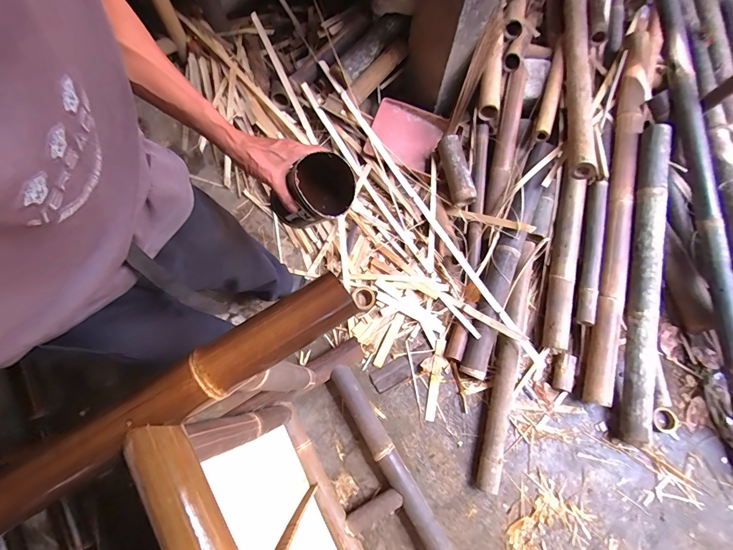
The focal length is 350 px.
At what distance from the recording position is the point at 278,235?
4.492 ft

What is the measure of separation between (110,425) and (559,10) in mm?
2326

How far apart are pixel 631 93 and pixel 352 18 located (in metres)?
1.160

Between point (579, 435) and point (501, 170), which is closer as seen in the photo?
point (579, 435)

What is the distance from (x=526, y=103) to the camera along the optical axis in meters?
1.427

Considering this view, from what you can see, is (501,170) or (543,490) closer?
(543,490)

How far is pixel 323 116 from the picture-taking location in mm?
1402

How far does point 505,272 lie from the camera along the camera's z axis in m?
1.228

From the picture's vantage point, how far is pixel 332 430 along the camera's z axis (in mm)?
1157

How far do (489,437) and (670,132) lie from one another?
3.707 feet

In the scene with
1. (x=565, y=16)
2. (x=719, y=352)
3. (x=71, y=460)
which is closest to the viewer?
(x=71, y=460)

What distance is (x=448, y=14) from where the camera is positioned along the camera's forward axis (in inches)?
44.10

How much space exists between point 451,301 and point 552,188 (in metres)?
0.567

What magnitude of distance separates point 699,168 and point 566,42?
87.7 cm

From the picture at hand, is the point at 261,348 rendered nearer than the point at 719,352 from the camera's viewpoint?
Yes

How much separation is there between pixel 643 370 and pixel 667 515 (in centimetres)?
43.9

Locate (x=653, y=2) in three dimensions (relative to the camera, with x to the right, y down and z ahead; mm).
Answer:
(1255, -1191, 1530)

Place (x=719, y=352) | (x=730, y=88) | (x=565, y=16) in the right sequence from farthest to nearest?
(x=565, y=16) → (x=719, y=352) → (x=730, y=88)

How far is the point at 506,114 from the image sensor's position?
1417 mm

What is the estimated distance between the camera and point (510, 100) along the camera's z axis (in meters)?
1.414

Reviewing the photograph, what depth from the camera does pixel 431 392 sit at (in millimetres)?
1204

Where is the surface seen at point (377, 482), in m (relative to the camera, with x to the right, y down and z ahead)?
(0.034, 0.649, 1.096)

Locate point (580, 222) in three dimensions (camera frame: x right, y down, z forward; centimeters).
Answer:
(76.2, -18.8, 124.7)
